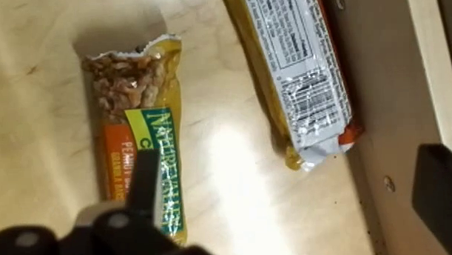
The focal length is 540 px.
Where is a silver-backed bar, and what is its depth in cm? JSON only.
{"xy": [291, 33], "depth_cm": 26.9}
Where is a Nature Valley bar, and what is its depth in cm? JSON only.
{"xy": [133, 101], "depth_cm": 26.3}
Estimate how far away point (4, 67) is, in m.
0.28
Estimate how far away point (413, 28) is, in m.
0.21
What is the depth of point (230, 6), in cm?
28.2
